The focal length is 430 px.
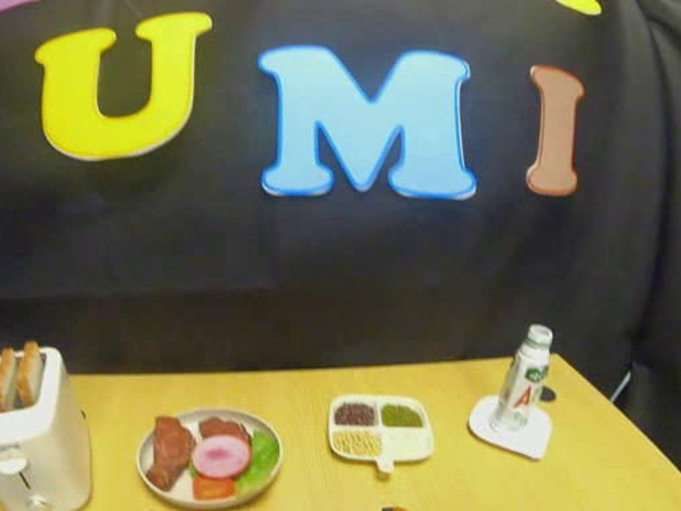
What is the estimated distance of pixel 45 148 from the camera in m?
0.56

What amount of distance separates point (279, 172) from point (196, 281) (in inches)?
9.69

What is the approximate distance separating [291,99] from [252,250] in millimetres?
292

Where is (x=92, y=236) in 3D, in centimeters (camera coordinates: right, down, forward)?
(-39.8, -5.3, 61.8)

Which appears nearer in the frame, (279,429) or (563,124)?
(279,429)

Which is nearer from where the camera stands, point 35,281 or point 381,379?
point 35,281

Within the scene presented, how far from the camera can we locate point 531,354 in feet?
1.96

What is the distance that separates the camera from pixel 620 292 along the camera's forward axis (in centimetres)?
90.3

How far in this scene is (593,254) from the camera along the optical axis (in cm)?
85.4

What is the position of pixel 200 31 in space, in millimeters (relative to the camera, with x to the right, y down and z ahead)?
(-196, -421, 561)

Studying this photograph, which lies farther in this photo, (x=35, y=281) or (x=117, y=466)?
(x=35, y=281)

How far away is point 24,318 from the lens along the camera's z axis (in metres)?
0.62

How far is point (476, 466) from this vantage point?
20.95 inches

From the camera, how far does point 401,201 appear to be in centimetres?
72.4

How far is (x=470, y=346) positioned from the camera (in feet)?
2.77

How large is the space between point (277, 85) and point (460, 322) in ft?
1.96

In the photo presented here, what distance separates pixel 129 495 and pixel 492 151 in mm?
851

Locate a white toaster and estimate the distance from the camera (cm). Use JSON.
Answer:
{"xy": [27, 437], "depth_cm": 30.3}
